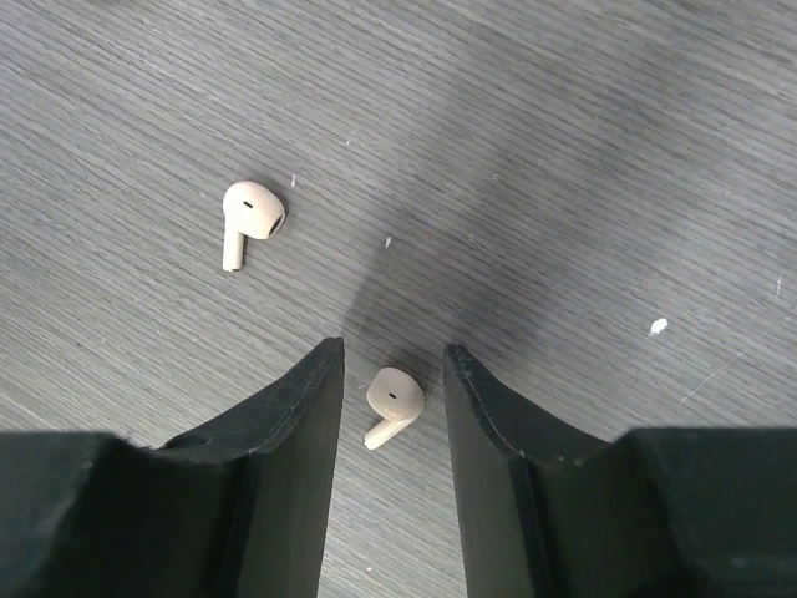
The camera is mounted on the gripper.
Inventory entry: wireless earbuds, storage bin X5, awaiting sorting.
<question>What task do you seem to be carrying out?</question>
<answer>I seem to be about to pick up an earbud from the grey surface.</answer>
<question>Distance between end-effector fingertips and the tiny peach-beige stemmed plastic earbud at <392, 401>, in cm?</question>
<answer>1.6</answer>
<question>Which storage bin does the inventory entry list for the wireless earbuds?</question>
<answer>The entry lists storage bin X5 for the wireless earbuds.</answer>
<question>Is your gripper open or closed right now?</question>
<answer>Open</answer>
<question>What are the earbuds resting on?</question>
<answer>A grey wood-grain surface</answer>
